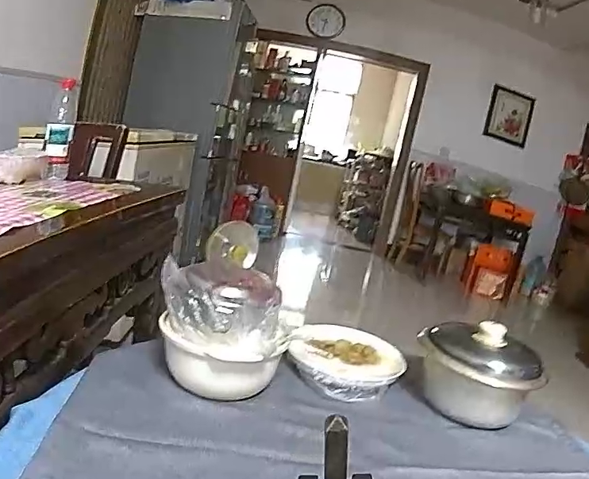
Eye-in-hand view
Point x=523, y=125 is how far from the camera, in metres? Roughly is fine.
4.7 meters

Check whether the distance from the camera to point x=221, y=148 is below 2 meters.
No

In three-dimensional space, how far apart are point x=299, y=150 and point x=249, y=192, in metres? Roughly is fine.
0.8 meters

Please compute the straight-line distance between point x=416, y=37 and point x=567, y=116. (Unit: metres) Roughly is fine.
1.8 meters

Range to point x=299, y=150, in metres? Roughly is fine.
5.0 meters

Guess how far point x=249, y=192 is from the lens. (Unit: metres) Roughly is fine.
4.6 meters

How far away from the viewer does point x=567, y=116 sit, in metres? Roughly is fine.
4.6 meters

